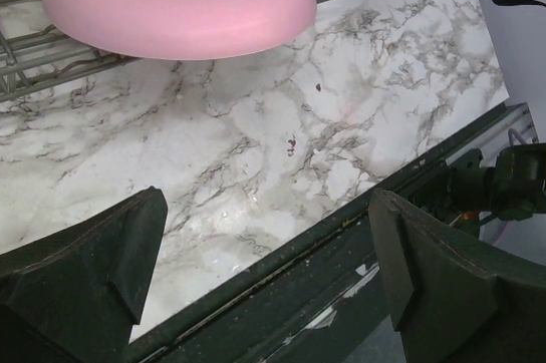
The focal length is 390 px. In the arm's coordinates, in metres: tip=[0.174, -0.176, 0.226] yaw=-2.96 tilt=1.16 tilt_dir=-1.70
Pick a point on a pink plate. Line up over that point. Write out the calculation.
Pink plate: pixel (246, 9)
Going straight down, the gripper lands at: (126, 212)
Gap right in the picture ≈ 0.027 m
Gap up in the picture ≈ 0.121 m
Picture right, in the arm's axes = (cos(yaw), sin(yaw)) = (cos(-2.96), sin(-2.96)) = (-0.984, -0.181)
Picture up, in the arm's axes = (-sin(yaw), cos(yaw)) = (0.181, -0.984)
Move = gap right * picture right + gap up * picture up = 0.027 * (-0.984, -0.181) + 0.121 * (0.181, -0.984) = (-0.005, -0.124) m
Target = tip + move = (0.174, -0.176) + (-0.005, -0.124) = (0.169, -0.300) m
Length of the move = sqrt((-0.005)^2 + (-0.124)^2) = 0.124 m
Lined up already (within 0.02 m)? 0.124 >= 0.02, so no
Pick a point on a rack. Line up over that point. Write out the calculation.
Rack: pixel (7, 65)
Going straight down, the gripper lands at: (126, 212)
Gap right in the picture ≈ -0.094 m
Gap up in the picture ≈ 0.105 m
Picture right, in the arm's axes = (cos(yaw), sin(yaw)) = (cos(-2.96), sin(-2.96)) = (-0.984, -0.181)
Picture up, in the arm's axes = (-sin(yaw), cos(yaw)) = (0.181, -0.984)
Move = gap right * picture right + gap up * picture up = -0.094 * (-0.984, -0.181) + 0.105 * (0.181, -0.984) = (0.112, -0.086) m
Target = tip + move = (0.174, -0.176) + (0.112, -0.086) = (0.286, -0.262) m
Length of the move = sqrt(0.112^2 + (-0.086)^2) = 0.141 m
Lined up already (within 0.02 m)? 0.141 >= 0.02, so no
